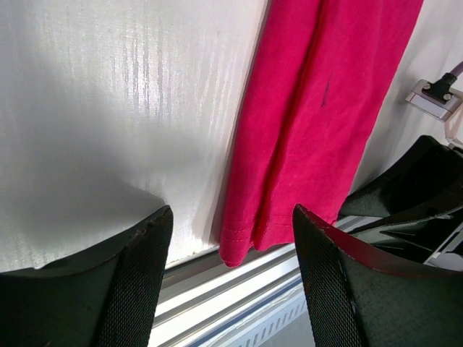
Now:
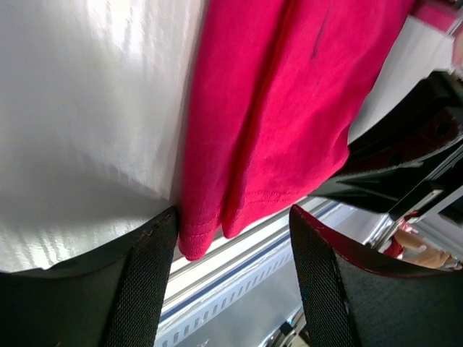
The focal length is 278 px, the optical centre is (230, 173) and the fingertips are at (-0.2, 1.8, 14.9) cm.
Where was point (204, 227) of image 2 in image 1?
[243, 233]
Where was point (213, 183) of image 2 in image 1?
[251, 197]
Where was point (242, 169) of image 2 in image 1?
[273, 189]
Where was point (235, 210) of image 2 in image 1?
[265, 223]
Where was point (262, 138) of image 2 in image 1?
[287, 167]
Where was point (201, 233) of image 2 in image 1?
[240, 239]
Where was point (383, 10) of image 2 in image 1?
[371, 74]
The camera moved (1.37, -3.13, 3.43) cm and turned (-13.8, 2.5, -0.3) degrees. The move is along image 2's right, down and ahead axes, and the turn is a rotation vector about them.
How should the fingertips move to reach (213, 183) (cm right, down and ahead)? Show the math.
Match in image 1: (251, 197)
Lens distortion: small
Without the rotation = (251, 197) rotated by (13.8, -2.5, 0.3) degrees = (239, 130)
Shift in y = 130 - 183 = -53 px
Pixels from centre = 130 - 173 = -43 px
Depth = (focal length * move down - pixels from centre * move ahead) / shift = (278 * (-3.13) - (-43) * 3.43) / (-53) = (-870.14 - (-147.49)) / (-53) = -722.65 / (-53) = 13.6 cm
Right of the camera = (x - centre x) * depth / focal length = (213 - 230) * 13.6 / 278 = -0.8 cm
Down from the camera = (y - centre y) * depth / focal length = (183 - 173) * 13.6 / 278 = 0.5 cm
From the fingertips = (right, down, depth) - fingertips = (-0.8, 0.5, 13.6) - (-0.2, 1.8, 14.9) = (-0.6, -1.3, -1.3) cm
Between the fingers? no
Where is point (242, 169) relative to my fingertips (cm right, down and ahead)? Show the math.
Match in image 1: (273, 189)
Lens distortion: small
Without the rotation = (273, 189) rotated by (13.8, -2.5, 0.3) degrees = (261, 122)
Shift in y = 122 - 169 = -47 px
Pixels from centre = 122 - 173 = -51 px
Depth = (focal length * move down - pixels from centre * move ahead) / shift = (278 * (-3.13) - (-51) * 3.43) / (-47) = (-870.14 - (-174.93)) / (-47) = -695.21 / (-47) = 14.8 cm
Right of the camera = (x - centre x) * depth / focal length = (242 - 230) * 14.8 / 278 = 0.6 cm
Down from the camera = (y - centre y) * depth / focal length = (169 - 173) * 14.8 / 278 = -0.2 cm
From the fingertips = (right, down, depth) - fingertips = (0.6, -0.2, 14.8) - (-0.2, 1.8, 14.9) = (0.8, -2.0, -0.1) cm
Between the fingers? maybe
